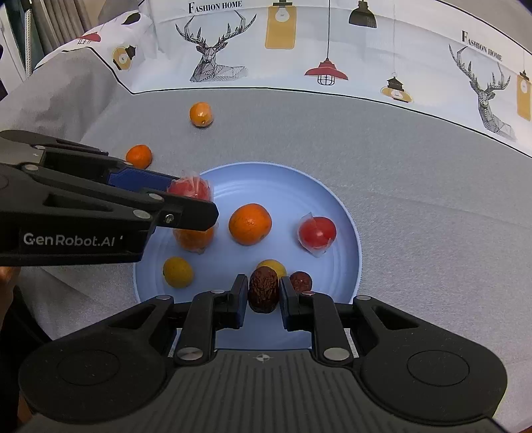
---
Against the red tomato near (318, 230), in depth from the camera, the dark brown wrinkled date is closer.
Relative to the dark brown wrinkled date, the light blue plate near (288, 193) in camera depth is farther.
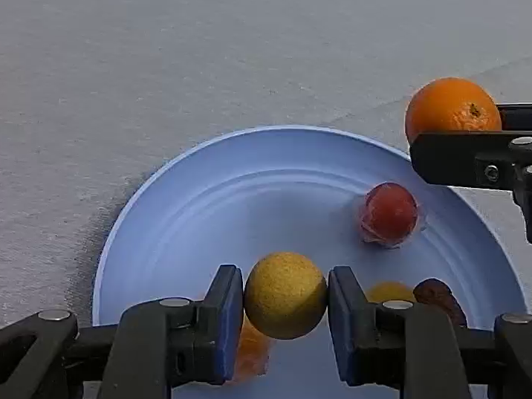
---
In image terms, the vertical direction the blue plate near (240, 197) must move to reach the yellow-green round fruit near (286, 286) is down.
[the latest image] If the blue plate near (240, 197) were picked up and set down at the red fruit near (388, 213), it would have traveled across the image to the right.
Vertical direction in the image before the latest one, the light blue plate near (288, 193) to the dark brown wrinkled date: down.
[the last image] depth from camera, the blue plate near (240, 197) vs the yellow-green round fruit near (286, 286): farther
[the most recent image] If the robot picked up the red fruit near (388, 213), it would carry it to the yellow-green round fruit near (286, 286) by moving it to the left in the frame.
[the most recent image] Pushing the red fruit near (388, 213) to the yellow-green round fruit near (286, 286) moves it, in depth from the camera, closer
